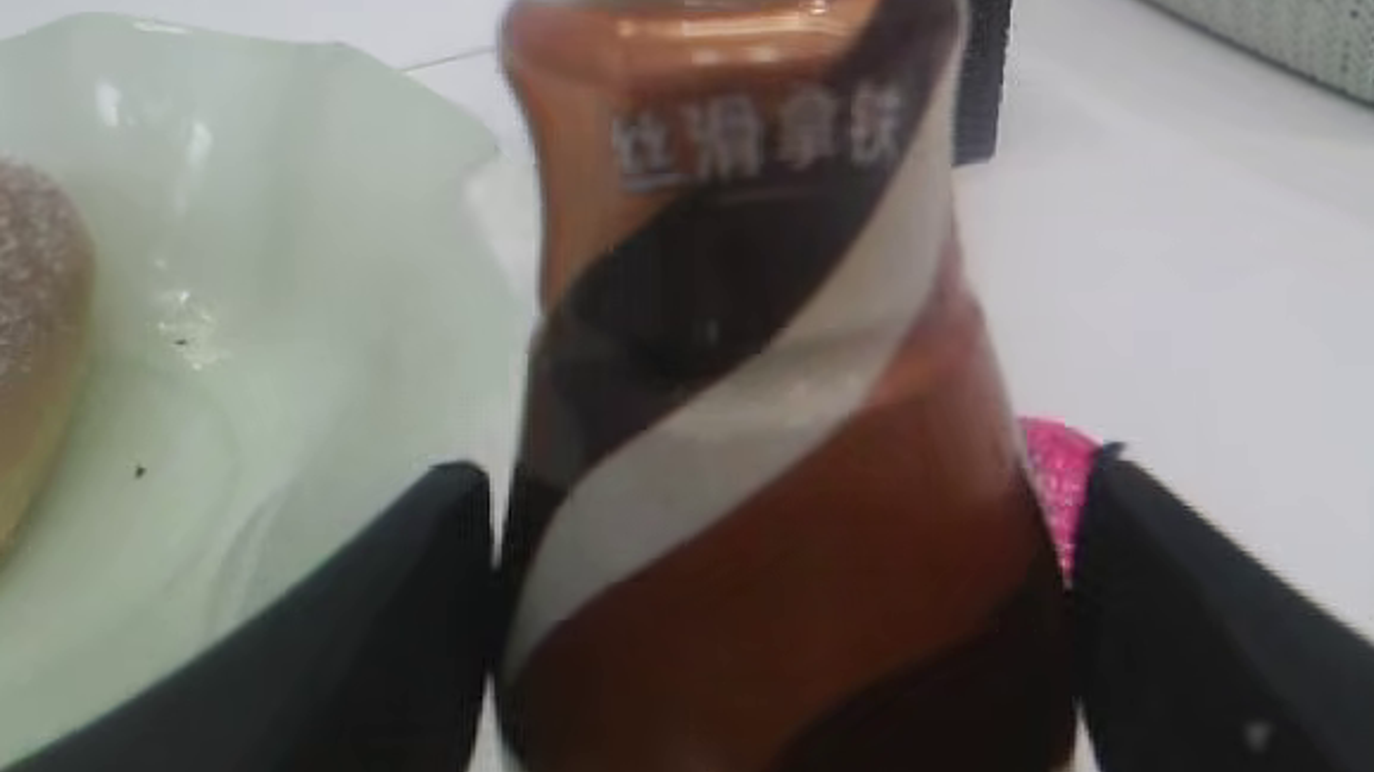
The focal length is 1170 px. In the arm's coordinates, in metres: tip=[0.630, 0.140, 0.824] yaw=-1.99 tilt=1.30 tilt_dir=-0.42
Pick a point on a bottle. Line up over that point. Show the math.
Bottle: at (785, 585)
Going straight down, the gripper lands at: (782, 547)
Gap right in the image ≈ -0.001 m
Gap up in the image ≈ -0.023 m
Image right, in the arm's axes = (cos(yaw), sin(yaw)) = (cos(-1.99), sin(-1.99)) = (-0.407, -0.913)
Image up, in the arm's axes = (-sin(yaw), cos(yaw)) = (0.913, -0.407)
Move = gap right * image right + gap up * image up = -0.001 * (-0.407, -0.913) + (-0.023) * (0.913, -0.407) = (-0.021, 0.010) m
Goal = tip + move = (0.630, 0.140) + (-0.021, 0.010) = (0.609, 0.150) m
Length of the move = sqrt((-0.021)^2 + 0.010^2) = 0.023 m
Lined up before the move (within 0.02 m)? 0.023 >= 0.02, so no
